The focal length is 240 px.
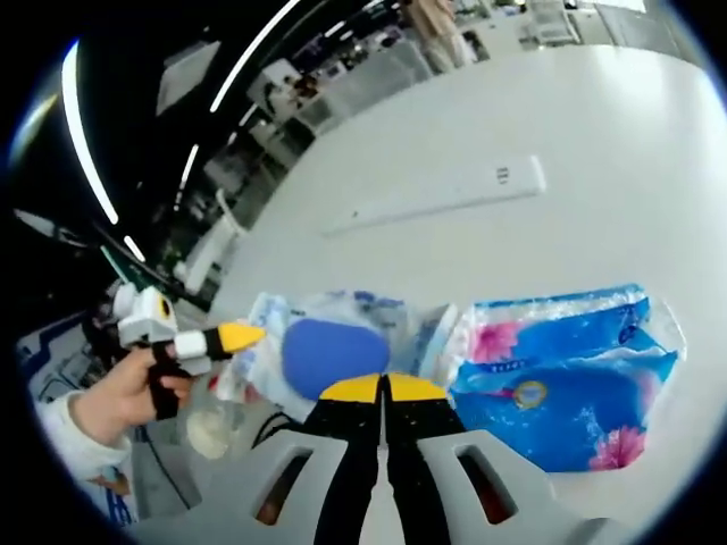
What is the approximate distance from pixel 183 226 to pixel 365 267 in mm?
4562

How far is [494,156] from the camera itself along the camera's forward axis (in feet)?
0.753

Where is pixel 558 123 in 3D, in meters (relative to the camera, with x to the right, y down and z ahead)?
(0.224, -0.177, 0.193)

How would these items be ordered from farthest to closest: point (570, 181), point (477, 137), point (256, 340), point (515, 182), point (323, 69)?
point (323, 69) > point (477, 137) > point (256, 340) > point (515, 182) > point (570, 181)

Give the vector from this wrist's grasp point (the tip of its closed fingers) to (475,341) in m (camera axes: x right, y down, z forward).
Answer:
(0.050, -0.009, 0.009)

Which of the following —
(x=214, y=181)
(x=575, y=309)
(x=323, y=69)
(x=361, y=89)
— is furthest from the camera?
(x=214, y=181)

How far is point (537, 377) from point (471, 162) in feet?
0.772

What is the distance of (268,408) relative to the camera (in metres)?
0.222

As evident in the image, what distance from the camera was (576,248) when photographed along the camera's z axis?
0.131m

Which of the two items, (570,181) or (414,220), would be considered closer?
(570,181)

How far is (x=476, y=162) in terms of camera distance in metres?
0.241

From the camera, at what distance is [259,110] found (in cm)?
289.2

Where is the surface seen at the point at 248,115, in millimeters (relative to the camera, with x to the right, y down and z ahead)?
(-2053, -2424, 2895)

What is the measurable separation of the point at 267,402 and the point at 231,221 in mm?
1422

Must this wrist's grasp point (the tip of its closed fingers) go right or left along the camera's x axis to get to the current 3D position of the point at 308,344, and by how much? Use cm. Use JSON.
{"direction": "left", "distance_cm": 7.6}

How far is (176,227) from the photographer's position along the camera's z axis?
10.119 feet

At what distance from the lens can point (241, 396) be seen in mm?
240

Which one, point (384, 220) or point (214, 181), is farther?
point (214, 181)

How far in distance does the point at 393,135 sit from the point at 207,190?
14.333ft

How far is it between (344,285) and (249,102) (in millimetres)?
4158

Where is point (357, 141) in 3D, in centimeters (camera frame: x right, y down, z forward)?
(-4.7, -30.7, 53.5)

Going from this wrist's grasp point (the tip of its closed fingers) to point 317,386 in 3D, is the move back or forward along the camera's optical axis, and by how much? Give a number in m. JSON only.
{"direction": "forward", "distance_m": 0.059}

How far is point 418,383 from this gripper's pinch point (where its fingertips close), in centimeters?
4.1

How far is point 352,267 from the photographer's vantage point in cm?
26.9

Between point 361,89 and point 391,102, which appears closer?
point 391,102

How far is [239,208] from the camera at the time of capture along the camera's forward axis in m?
3.507

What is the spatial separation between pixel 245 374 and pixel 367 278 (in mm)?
171
